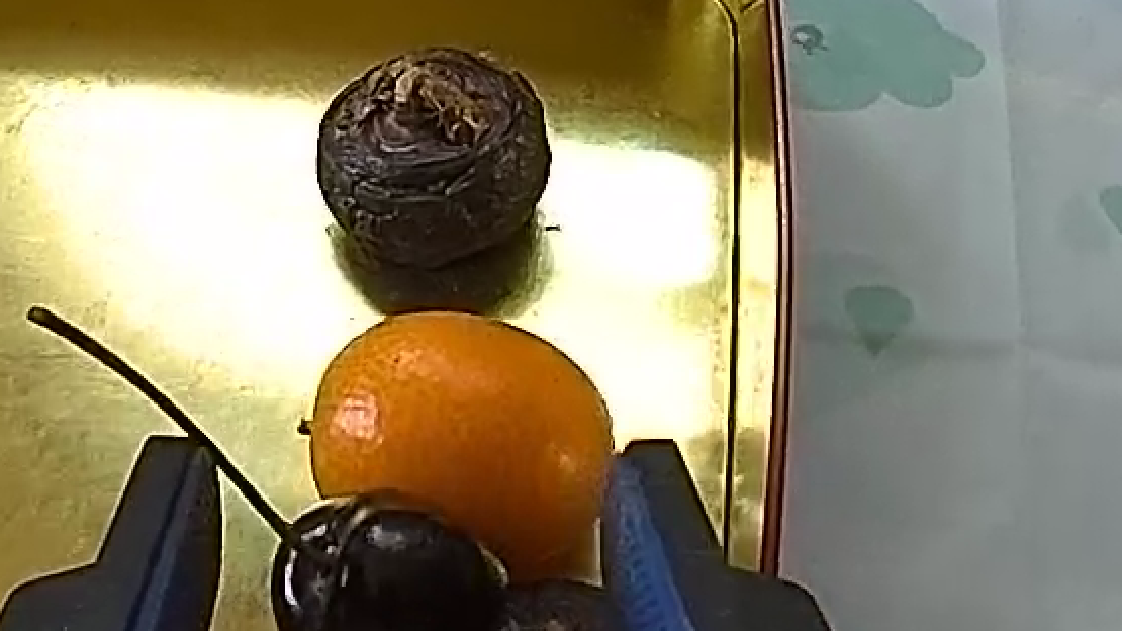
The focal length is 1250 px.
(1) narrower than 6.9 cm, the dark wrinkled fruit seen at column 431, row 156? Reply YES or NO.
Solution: YES
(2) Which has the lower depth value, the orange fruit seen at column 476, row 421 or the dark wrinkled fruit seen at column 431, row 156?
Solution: The orange fruit
